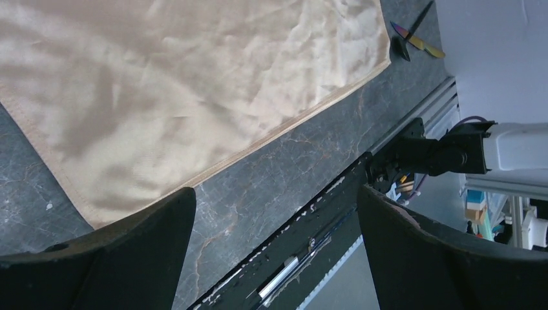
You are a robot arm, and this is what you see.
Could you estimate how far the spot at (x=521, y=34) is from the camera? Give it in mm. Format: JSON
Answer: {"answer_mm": 548}
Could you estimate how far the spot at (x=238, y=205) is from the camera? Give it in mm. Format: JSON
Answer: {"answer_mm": 319}
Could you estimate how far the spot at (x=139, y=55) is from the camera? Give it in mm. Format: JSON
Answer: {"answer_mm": 243}
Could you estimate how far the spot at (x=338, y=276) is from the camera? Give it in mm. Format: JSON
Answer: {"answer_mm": 438}
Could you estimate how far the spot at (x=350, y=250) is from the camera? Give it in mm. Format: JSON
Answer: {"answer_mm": 453}
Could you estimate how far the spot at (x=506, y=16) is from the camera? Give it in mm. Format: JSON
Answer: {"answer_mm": 547}
